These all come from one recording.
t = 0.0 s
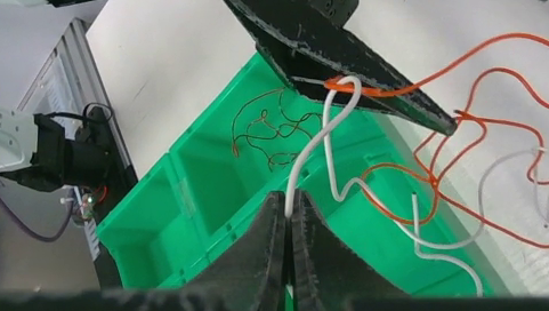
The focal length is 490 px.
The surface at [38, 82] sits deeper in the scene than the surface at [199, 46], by twenty-eight centimetres.
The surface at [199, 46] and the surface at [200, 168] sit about twenty centimetres from each other.
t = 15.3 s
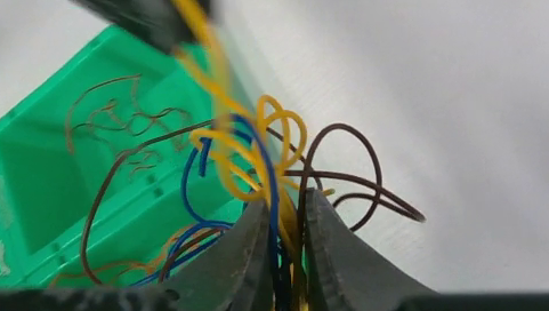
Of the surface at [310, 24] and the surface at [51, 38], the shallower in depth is the surface at [310, 24].
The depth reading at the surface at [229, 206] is thirty-seven centimetres.
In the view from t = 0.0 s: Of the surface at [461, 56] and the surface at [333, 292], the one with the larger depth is the surface at [461, 56].
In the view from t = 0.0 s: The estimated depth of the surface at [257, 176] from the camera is fifty-two centimetres.
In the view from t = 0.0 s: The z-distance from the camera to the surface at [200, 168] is forty-nine centimetres.
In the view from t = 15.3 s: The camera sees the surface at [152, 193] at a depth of thirty-one centimetres.
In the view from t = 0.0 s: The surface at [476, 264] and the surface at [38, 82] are eighty-two centimetres apart.
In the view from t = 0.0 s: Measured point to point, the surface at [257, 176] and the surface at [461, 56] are twenty-three centimetres apart.
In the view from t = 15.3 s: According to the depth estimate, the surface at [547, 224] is twenty-nine centimetres from the camera.
